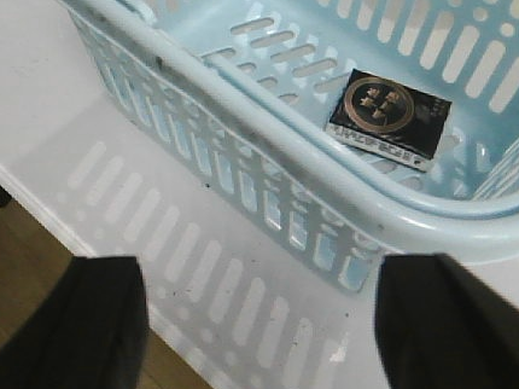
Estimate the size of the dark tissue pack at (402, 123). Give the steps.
Actual size ≈ 7.2 cm
Edge pixels: (338, 101), (440, 137)
Size in the image = √((440 − 338)² + (137 − 101)²) = 108 px
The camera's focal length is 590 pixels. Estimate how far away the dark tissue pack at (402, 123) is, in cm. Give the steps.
Depth = focal length × actual size / size in the image = 590 × 7.2 / 108 = 39.3 cm
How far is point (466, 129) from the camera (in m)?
0.43
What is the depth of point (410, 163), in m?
0.41
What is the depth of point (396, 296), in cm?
9.8
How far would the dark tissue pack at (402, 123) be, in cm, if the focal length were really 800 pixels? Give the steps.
Depth = focal length × actual size / size in the image = 800 × 7.2 / 108 = 53.3 cm
